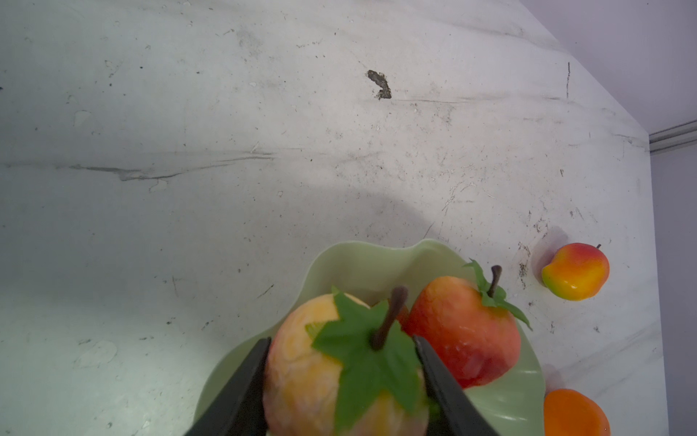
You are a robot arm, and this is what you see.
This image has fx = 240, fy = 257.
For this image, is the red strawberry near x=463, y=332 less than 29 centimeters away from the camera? Yes.
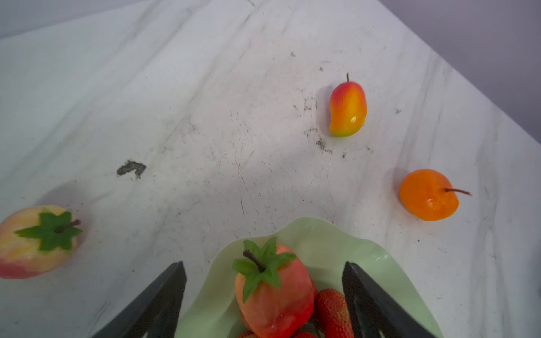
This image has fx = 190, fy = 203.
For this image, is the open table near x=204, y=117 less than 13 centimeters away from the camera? No.
